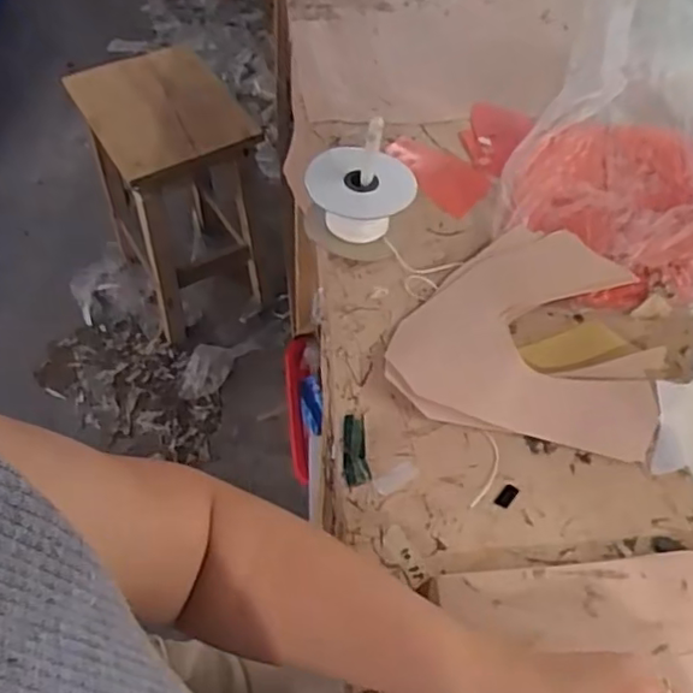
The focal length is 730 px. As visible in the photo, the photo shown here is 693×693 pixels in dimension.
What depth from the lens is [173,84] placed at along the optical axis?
1.222m

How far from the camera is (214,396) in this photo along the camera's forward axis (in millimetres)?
1382

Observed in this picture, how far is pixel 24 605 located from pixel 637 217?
564 mm

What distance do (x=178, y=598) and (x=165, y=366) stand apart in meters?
1.046

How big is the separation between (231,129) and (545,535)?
2.874ft

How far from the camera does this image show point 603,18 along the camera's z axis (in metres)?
0.685

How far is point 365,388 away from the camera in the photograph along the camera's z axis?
1.805ft

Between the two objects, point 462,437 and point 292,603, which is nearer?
point 292,603

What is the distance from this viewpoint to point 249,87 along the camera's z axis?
1.920 metres

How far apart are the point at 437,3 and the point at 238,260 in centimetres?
65.1

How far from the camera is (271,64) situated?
1900 millimetres

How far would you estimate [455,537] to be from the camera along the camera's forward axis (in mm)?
485

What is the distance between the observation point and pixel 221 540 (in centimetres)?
40.3

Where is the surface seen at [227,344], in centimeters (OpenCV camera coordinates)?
(-23.3, -0.4, 144.6)

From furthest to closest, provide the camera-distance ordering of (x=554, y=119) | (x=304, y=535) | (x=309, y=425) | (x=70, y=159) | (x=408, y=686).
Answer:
(x=70, y=159)
(x=309, y=425)
(x=554, y=119)
(x=304, y=535)
(x=408, y=686)

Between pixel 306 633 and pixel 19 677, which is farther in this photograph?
pixel 306 633

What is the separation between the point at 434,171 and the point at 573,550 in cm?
37.6

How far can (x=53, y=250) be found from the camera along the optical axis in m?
1.645

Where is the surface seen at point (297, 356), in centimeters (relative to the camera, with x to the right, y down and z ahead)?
(-7.6, 1.6, 115.2)

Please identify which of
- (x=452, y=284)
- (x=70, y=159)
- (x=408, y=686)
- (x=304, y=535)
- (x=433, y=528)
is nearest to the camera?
(x=408, y=686)

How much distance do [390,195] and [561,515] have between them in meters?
0.279

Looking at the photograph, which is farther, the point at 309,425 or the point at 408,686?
the point at 309,425

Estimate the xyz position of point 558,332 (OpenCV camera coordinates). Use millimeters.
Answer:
(171, -11, 590)
